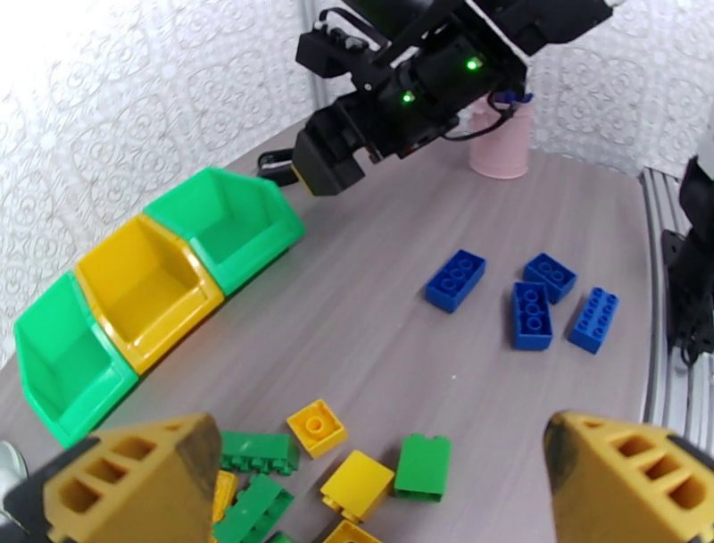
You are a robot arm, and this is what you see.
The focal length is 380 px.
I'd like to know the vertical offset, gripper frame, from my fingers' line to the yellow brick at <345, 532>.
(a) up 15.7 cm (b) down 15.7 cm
b
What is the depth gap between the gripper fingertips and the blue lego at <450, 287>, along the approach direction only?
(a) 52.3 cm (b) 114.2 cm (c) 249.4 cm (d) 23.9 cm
d
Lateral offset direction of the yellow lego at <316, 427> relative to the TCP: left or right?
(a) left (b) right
a
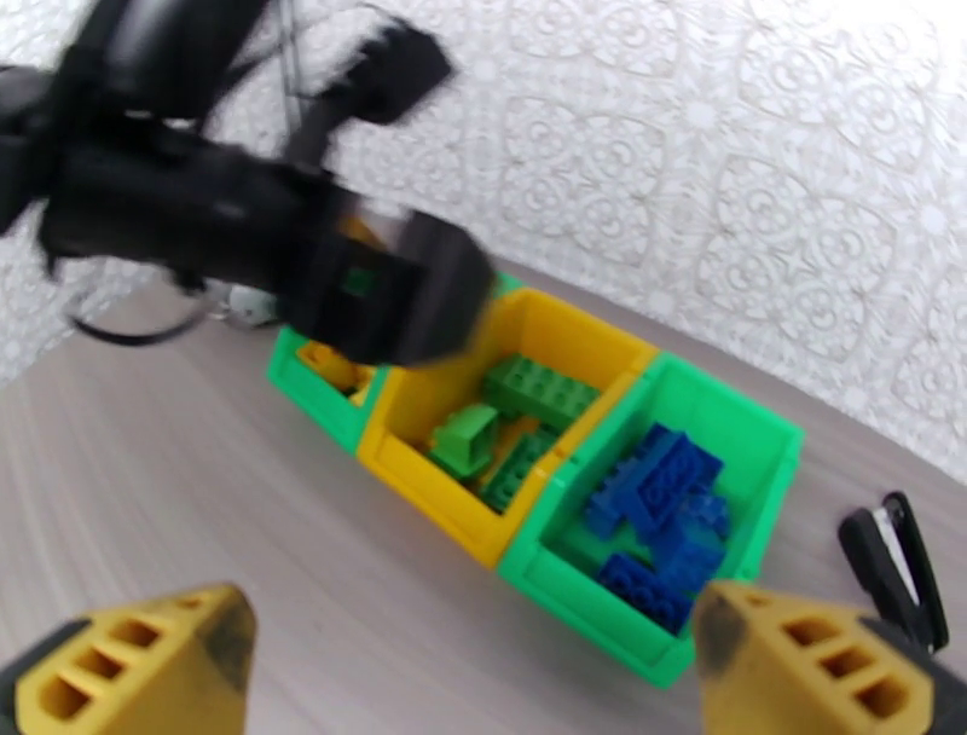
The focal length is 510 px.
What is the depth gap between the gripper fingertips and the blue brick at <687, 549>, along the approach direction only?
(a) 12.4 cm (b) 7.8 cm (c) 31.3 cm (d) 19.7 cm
a
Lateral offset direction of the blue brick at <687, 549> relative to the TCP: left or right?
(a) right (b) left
a
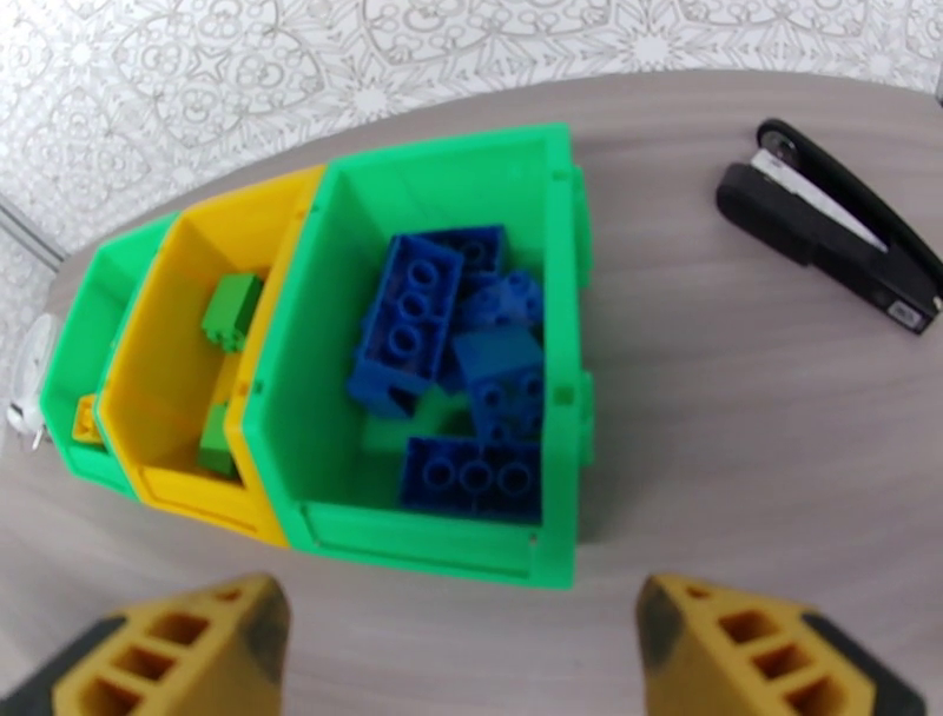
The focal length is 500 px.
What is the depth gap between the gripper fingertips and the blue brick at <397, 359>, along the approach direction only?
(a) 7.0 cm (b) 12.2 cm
b
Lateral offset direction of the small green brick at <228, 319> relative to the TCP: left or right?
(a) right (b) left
b
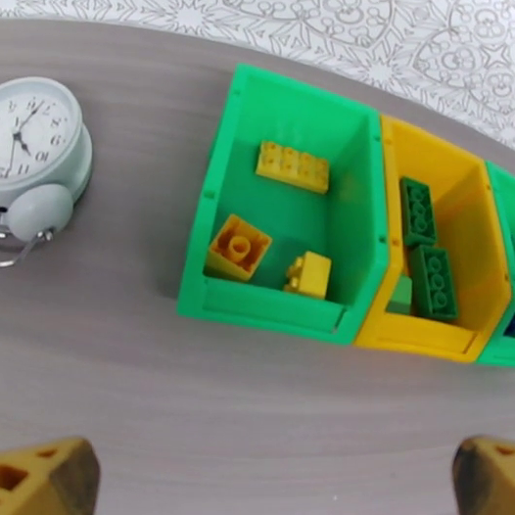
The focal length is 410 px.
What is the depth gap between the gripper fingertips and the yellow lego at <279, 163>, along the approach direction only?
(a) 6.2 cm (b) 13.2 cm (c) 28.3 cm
c
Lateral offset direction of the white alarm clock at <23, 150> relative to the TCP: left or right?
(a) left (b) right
a
